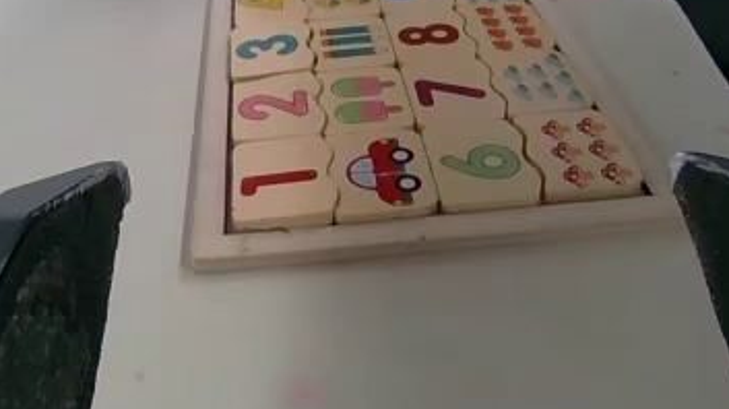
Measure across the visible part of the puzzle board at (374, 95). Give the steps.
Physical span ≈ 13.2 cm
Edge pixels: (198, 112), (601, 75)
Span in pixels = √((601 − 198)² + (112 − 75)²) = 405 px
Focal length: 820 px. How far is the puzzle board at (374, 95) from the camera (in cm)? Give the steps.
Distance from the camera = focal length × physical span ÷ span in pixels = 820 × 13.2 ÷ 405 = 26.7 cm
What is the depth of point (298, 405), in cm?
17.0
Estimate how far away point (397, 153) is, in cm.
23.1
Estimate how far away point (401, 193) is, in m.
0.218
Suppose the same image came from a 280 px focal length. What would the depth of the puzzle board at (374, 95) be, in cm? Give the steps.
Distance from the camera = focal length × physical span ÷ span in pixels = 280 × 13.2 ÷ 405 = 9.1 cm
